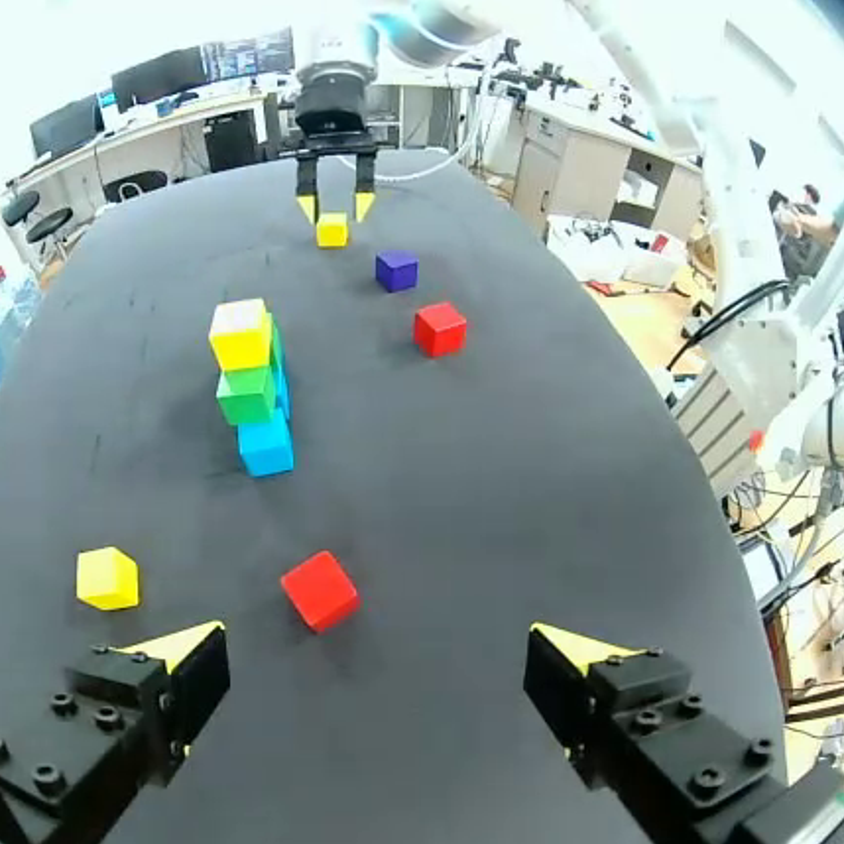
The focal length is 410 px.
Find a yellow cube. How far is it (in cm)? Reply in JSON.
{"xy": [105, 569], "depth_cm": 20.5}
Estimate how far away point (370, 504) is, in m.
0.261
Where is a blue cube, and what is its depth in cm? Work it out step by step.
Position in the image: (266, 449)
Edge pixels: (259, 423), (273, 473)
Size in the image = √((273 − 259)² + (473 − 423)²) = 52 px
Real size ≈ 3.3 cm
Depth = focal length × real size ÷ size in the image = 410 × 3.3 ÷ 52 = 26.0 cm
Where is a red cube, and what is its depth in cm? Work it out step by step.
Position in the image: (319, 587)
Edge pixels: (302, 563), (339, 619)
Size in the image = √((339 − 302)² + (619 − 563)²) = 67 px
Real size ≈ 3.5 cm
Depth = focal length × real size ÷ size in the image = 410 × 3.5 ÷ 67 = 21.4 cm
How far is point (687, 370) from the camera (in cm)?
137.5
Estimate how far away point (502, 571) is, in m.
0.239
